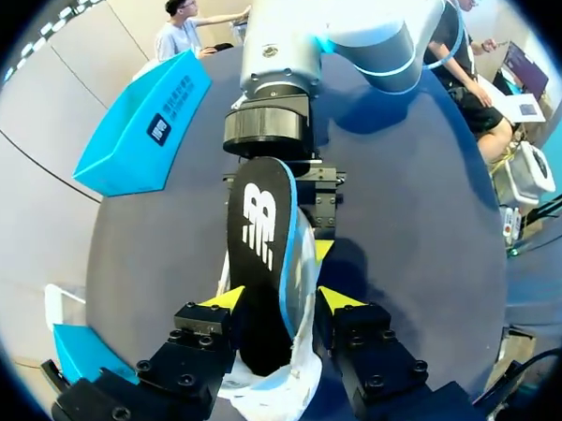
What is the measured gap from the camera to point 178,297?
0.264 meters

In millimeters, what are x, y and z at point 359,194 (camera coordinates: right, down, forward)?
(108, -23, 259)

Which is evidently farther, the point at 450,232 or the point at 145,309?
the point at 145,309

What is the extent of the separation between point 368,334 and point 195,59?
0.620m

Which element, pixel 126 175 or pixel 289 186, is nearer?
pixel 289 186

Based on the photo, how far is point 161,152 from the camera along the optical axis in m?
0.339

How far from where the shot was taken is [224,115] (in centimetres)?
39.1

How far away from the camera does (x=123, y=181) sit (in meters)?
0.321

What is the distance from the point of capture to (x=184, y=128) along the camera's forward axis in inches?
15.70

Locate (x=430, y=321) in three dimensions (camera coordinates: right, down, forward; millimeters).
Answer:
(193, 144, 171)

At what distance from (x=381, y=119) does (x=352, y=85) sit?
0.390ft

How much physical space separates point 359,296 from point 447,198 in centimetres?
19.9

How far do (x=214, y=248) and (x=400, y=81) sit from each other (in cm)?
35.7

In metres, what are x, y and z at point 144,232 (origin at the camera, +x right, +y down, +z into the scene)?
(-0.273, 0.043, 0.328)

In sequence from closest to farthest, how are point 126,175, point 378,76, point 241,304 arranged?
point 241,304 → point 378,76 → point 126,175

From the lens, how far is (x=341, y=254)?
0.237 meters

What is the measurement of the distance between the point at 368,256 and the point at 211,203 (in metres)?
0.248

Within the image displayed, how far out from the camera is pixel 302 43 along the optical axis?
15.1 cm

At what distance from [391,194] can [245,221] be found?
21.0cm

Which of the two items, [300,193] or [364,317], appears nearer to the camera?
[364,317]

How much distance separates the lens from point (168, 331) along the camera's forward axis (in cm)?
24.5

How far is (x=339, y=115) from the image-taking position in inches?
12.53

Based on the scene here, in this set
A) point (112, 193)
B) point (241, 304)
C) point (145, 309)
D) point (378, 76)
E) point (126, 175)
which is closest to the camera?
point (241, 304)
